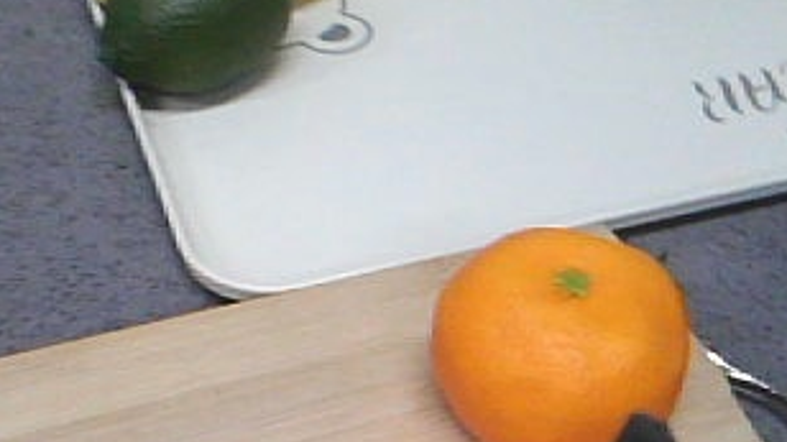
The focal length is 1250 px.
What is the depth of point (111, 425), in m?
0.39
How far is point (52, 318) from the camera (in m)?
0.44
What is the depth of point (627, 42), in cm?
56.8
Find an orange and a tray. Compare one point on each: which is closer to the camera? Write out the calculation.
Orange: pixel (563, 325), depth ≈ 34.7 cm
Tray: pixel (573, 49), depth ≈ 56.3 cm
Compare the depths: 34.7 < 56.3
Closer to the camera: orange
